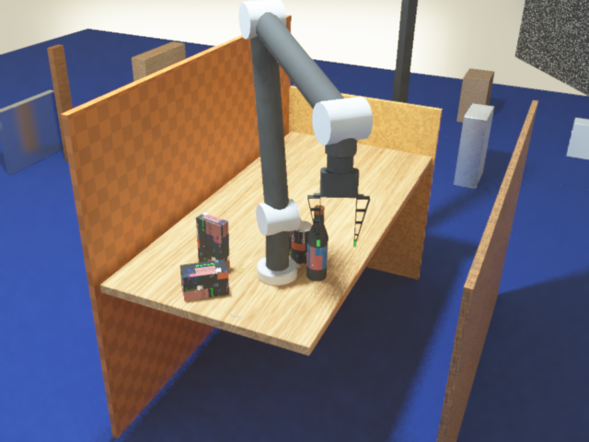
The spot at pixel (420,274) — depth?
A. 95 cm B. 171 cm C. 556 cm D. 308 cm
D
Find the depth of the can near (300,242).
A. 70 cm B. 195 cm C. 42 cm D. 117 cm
B
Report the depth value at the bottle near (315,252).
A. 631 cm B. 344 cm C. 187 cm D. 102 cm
C
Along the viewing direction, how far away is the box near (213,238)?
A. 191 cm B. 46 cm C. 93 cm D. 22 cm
A
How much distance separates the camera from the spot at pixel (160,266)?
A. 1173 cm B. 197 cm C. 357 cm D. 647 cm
B
